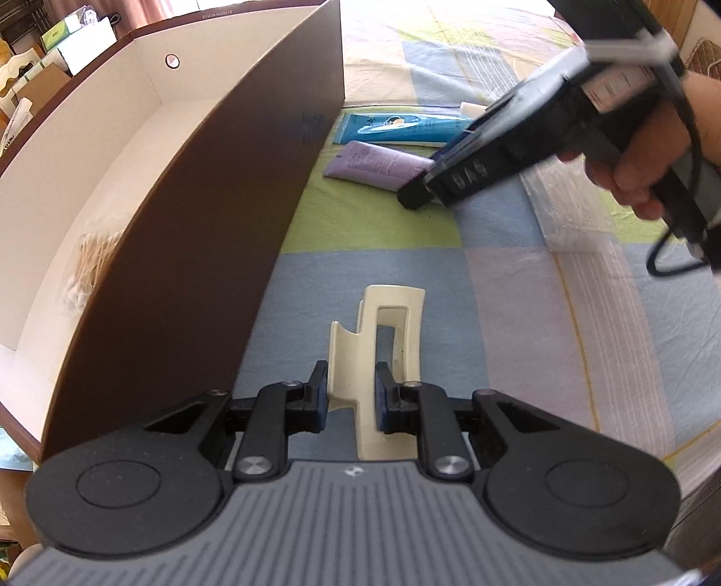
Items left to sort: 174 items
how far between the point at (220,18) and the container near (216,216)
A rough figure will do. 25 centimeters.
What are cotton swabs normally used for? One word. Cleaning
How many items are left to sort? There are 174 items left to sort.
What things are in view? A brown box with a bag of cotton swabs, a blue tube, a purple tube, a cream plastic piece, a patchwork-patterned cloth, a hand and two black grippers are in view.
In this picture, how far from the camera is the container near (216,216)? A rough figure will do. 13 centimeters.
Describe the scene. A black gripper holds a cream plastic piece over a table covered with a patchwork-patterned cloth. A large brown box with a pale interior stands on the left, with a bag of cotton swabs inside. At the upper right, a hand holds another black gripper near a blue tube and a purple tube.
